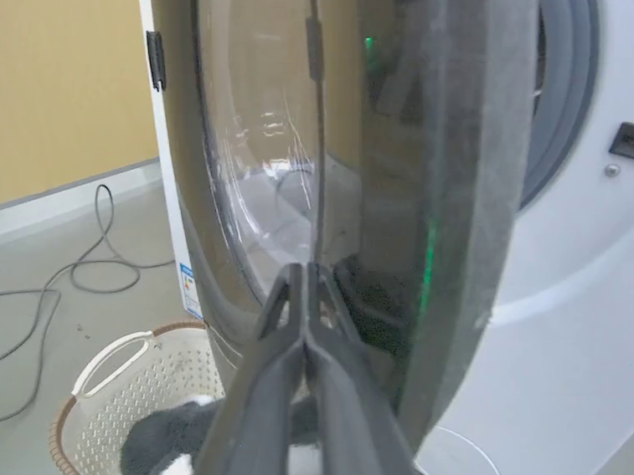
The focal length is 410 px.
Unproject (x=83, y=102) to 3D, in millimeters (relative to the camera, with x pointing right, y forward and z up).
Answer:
(-577, 992, 335)

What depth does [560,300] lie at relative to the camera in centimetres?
33.0

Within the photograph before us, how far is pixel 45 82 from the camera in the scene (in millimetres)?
908

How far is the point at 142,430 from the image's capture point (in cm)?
47.2

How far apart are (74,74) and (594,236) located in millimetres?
1082

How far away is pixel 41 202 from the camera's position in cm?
101.1

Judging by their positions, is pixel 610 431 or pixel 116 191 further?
pixel 116 191

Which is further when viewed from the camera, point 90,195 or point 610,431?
point 90,195

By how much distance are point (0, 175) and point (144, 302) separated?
0.487 meters

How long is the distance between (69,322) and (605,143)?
0.839 metres

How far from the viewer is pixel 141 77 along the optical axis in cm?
108.7

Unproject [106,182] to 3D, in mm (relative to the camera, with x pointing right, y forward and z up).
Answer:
(-592, 1133, 154)

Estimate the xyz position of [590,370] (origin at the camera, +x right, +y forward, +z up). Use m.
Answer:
(0.224, 0.336, -0.110)

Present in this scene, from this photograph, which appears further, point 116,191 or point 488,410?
point 116,191

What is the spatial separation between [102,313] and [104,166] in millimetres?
509

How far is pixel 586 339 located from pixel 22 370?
0.787 m

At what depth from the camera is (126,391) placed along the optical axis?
1.661 feet

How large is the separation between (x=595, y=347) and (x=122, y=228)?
1.014 m

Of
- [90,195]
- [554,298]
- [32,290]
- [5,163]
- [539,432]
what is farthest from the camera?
[90,195]

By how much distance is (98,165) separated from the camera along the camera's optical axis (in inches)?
42.96

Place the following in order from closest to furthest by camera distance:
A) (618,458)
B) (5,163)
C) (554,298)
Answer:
(554,298), (618,458), (5,163)

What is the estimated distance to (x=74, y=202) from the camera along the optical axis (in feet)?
3.538

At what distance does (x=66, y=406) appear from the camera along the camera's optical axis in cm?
42.8
